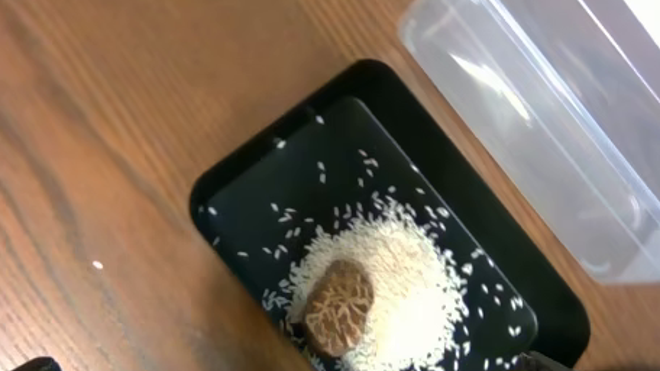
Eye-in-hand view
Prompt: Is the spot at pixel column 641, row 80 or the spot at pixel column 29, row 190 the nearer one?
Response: Pretty sure it's the spot at pixel column 29, row 190.

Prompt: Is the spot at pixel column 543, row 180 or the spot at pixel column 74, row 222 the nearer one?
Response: Pretty sure it's the spot at pixel column 74, row 222.

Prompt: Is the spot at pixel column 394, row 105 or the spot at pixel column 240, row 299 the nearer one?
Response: Pretty sure it's the spot at pixel column 240, row 299.

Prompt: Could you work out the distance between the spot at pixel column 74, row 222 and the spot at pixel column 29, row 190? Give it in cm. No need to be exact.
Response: My estimate is 3 centimetres.

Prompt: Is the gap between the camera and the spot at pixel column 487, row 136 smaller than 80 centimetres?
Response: Yes.

